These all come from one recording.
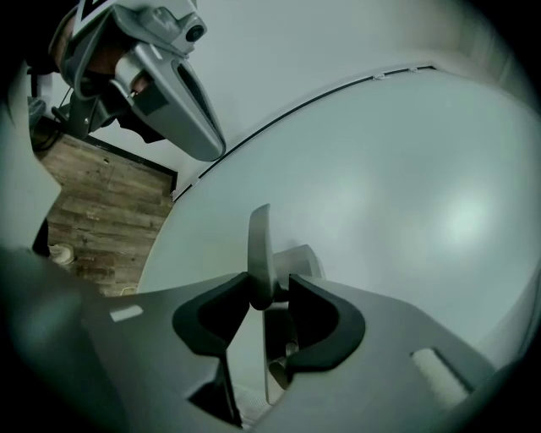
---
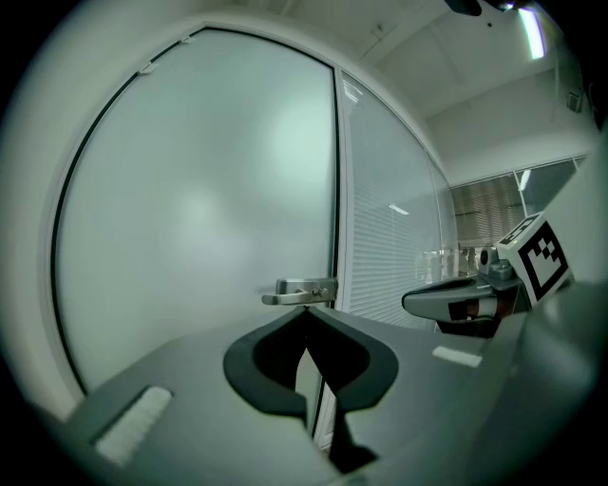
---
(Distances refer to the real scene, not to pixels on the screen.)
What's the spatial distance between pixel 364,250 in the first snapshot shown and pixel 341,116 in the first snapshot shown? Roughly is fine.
22 in.
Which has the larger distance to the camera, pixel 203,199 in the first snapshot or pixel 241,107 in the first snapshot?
Pixel 203,199 in the first snapshot.
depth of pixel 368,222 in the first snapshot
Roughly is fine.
14 in.
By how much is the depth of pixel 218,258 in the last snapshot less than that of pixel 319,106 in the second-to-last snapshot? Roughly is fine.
8 in.
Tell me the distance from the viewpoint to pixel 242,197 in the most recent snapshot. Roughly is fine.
13 in.
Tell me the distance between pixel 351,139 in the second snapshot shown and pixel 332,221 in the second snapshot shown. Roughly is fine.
15 in.
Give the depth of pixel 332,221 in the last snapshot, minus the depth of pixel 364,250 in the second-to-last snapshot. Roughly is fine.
4 in.
